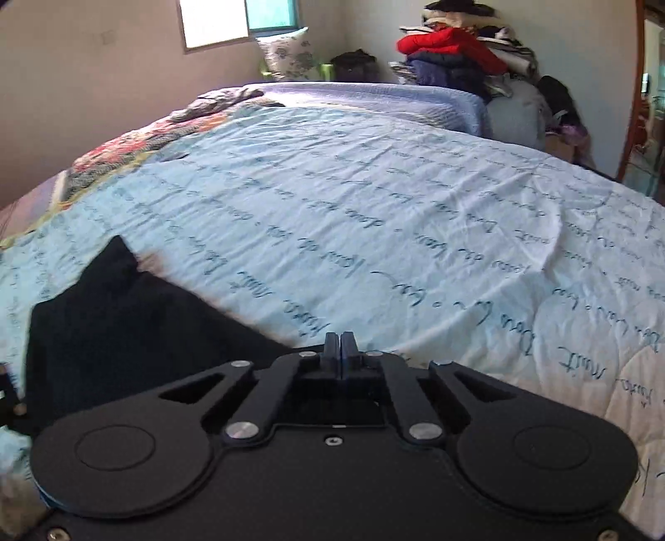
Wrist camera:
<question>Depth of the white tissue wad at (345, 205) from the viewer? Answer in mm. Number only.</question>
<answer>Not in the image</answer>
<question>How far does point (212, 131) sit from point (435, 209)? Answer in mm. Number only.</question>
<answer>669</answer>
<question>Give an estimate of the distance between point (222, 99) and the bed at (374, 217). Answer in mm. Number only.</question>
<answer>1156</answer>
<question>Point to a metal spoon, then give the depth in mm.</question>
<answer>No metal spoon in this image</answer>
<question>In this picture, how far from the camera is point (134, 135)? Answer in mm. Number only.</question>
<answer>1075</answer>
